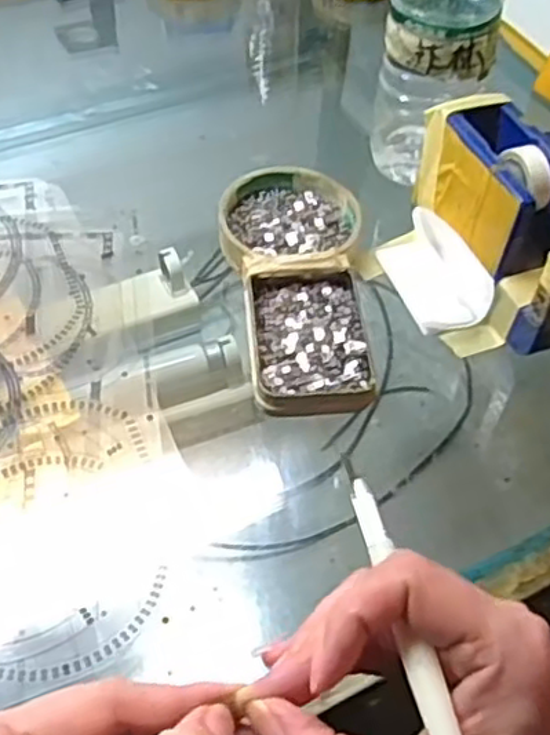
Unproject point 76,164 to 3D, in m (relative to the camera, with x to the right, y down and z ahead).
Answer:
(-0.194, -0.199, 0.801)

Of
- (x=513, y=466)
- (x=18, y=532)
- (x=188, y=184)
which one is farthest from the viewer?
(x=188, y=184)

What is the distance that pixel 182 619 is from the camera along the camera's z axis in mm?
333

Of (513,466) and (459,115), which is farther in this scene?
(513,466)

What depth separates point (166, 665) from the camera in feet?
1.044

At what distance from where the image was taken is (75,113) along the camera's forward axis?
2.753 ft

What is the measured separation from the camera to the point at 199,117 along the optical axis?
2.782ft

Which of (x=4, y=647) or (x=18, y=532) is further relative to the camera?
(x=18, y=532)

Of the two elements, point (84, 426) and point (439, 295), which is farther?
point (439, 295)

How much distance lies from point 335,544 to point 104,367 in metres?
0.228

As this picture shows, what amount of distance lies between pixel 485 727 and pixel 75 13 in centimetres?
69.0

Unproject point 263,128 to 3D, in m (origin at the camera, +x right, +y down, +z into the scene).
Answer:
(-0.011, -0.255, 0.867)

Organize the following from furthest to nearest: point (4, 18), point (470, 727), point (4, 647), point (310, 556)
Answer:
point (4, 18) > point (310, 556) > point (4, 647) > point (470, 727)

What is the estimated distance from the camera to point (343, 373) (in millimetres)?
421

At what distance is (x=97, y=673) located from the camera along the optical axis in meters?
0.317

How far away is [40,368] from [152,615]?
14.3 cm

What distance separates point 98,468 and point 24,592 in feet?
0.209

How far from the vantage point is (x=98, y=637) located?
0.326m

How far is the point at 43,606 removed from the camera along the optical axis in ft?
1.087

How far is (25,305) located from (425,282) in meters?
0.224

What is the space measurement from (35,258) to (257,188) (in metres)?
0.142

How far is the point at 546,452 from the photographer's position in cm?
61.4

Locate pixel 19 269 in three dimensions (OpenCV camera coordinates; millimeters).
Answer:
(-141, -54, 454)
